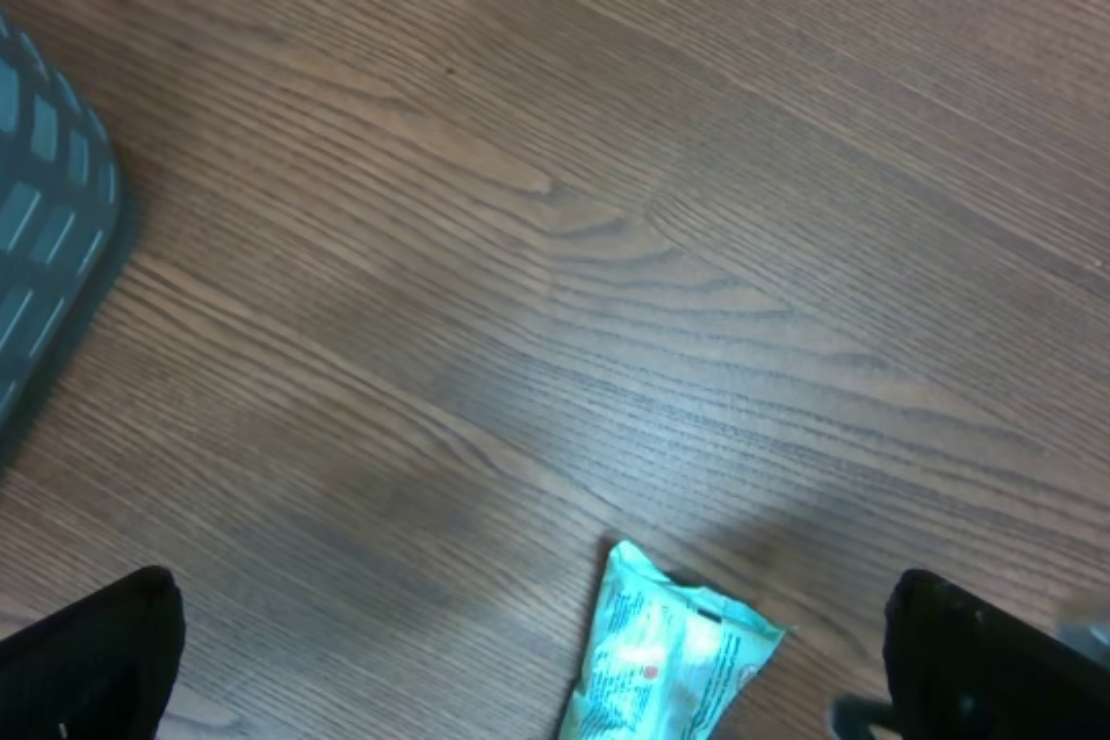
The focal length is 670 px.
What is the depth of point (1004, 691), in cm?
6.7
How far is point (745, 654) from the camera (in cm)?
28.4
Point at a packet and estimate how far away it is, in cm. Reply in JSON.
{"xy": [673, 658], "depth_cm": 28.6}
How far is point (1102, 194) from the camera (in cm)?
34.2
